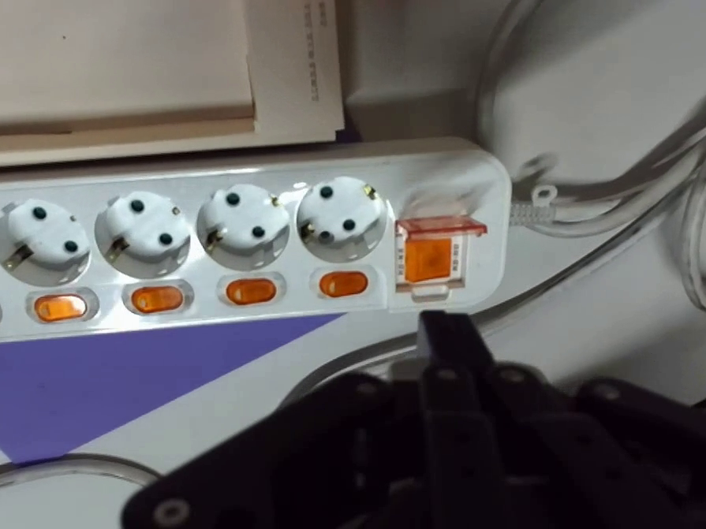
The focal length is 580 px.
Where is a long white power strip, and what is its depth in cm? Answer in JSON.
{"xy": [353, 227], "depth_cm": 27.3}
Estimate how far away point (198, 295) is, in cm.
26.2
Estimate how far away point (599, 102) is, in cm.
28.4
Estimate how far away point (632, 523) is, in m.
0.076
